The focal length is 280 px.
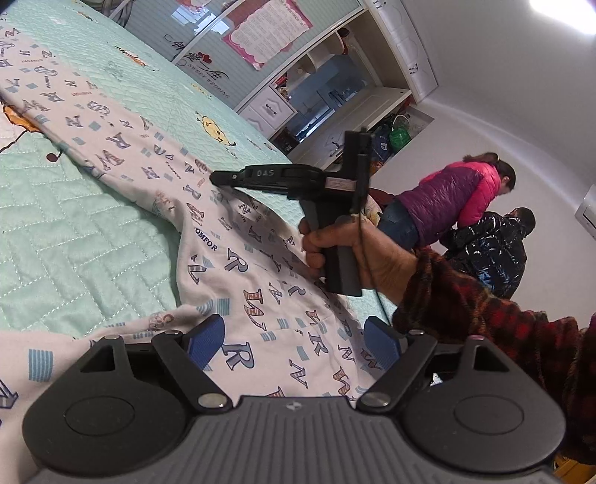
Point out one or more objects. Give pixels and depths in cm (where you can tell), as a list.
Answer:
- letter-printed garment (238, 268): 19.5 cm
- mint-green quilted bedspread (75, 231): 10.5 cm
- dark glossy jacket (492, 253)

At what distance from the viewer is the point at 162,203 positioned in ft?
0.538

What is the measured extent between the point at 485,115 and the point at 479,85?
31.1cm

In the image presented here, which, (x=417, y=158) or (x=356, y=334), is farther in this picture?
(x=417, y=158)

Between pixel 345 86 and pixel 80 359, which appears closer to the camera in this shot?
pixel 80 359

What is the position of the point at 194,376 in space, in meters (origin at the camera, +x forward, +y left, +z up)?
(0.069, 0.028, -0.035)

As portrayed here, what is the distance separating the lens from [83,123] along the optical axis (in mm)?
140

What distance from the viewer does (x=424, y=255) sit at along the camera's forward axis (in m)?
0.290

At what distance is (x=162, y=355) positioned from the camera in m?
0.076

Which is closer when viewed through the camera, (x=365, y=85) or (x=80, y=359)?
(x=80, y=359)

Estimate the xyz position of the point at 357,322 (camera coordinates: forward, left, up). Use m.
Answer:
(0.331, -0.079, -0.087)

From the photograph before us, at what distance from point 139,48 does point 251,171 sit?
751 mm

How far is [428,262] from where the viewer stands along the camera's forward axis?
0.922 feet

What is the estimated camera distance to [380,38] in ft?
6.342

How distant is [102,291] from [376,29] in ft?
9.260

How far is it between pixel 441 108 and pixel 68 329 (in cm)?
322.8

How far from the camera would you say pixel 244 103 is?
1980mm

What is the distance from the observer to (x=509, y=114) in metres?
1.763
